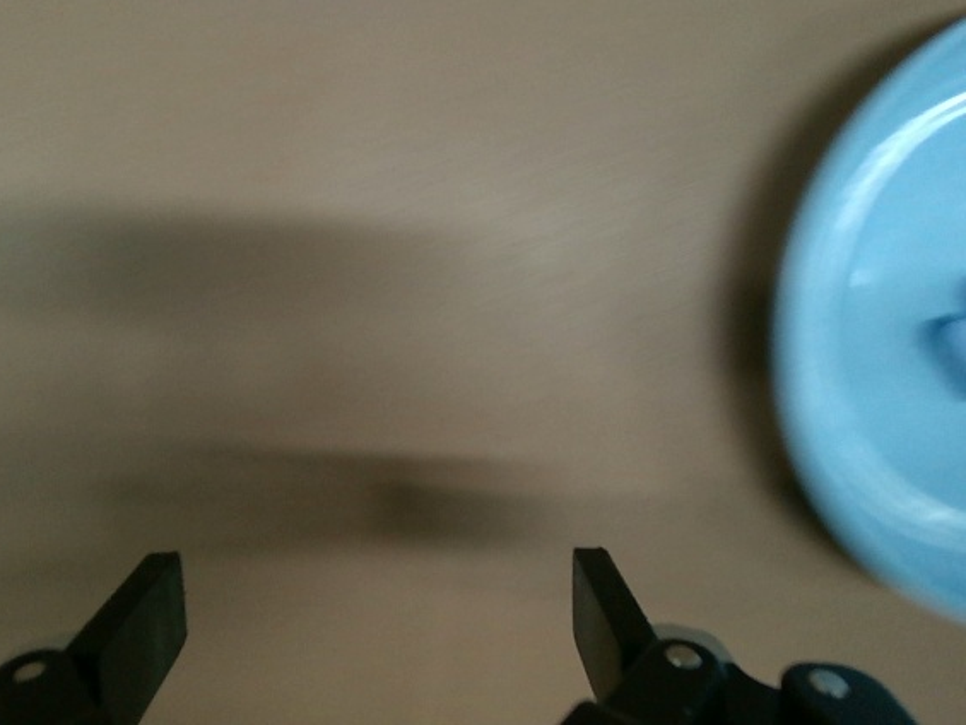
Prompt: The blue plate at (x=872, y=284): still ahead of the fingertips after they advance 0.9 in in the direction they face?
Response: Yep.

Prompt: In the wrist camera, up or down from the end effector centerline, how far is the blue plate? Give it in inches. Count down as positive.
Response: -2.5

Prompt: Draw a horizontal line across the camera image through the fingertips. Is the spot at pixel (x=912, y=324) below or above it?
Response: Above.

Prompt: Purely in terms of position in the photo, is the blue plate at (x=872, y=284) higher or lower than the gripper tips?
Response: Higher.

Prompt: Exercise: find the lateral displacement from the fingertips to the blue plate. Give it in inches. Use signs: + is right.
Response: +6.1

